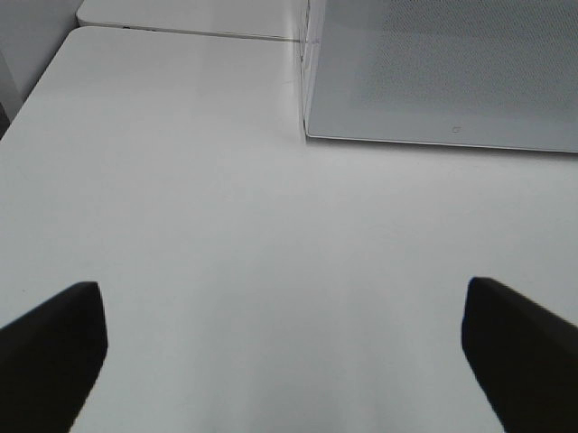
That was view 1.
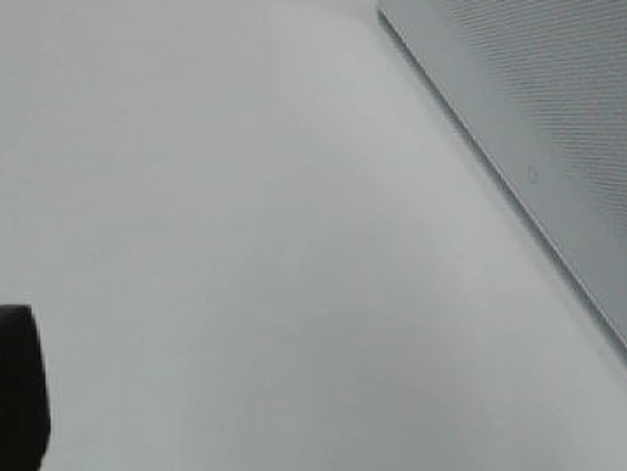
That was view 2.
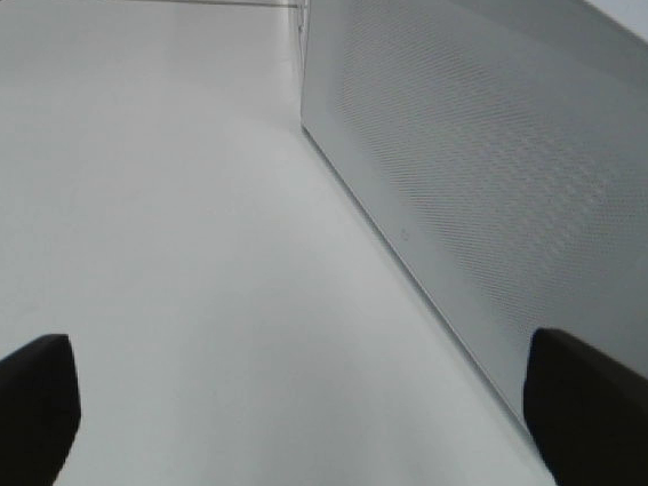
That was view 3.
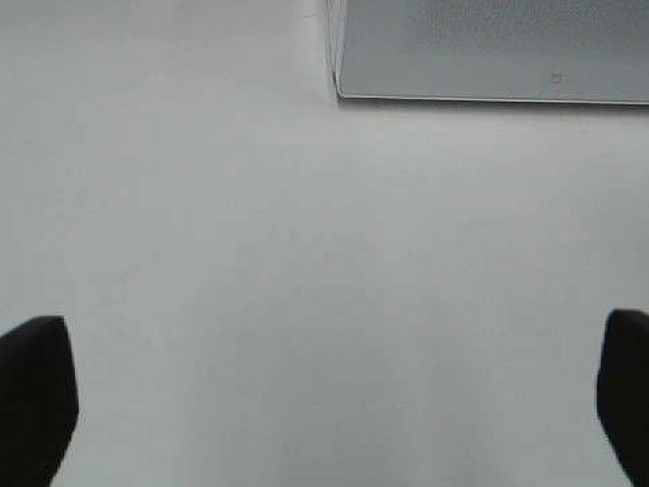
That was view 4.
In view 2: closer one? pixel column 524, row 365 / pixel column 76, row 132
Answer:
pixel column 524, row 365
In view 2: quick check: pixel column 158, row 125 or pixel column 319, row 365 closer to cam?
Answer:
pixel column 319, row 365
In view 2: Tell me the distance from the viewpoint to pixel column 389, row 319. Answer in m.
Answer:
0.419 m
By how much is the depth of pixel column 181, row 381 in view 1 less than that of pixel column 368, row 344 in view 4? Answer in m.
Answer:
0.079 m
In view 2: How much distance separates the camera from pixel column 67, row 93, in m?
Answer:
0.506 m
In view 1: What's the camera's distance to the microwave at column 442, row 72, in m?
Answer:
0.444 m
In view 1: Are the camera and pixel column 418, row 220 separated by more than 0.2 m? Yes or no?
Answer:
yes
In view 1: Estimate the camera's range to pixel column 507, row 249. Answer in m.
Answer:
0.433 m
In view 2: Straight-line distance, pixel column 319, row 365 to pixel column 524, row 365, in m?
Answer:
0.095 m
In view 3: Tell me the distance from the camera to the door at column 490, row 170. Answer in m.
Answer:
0.325 m
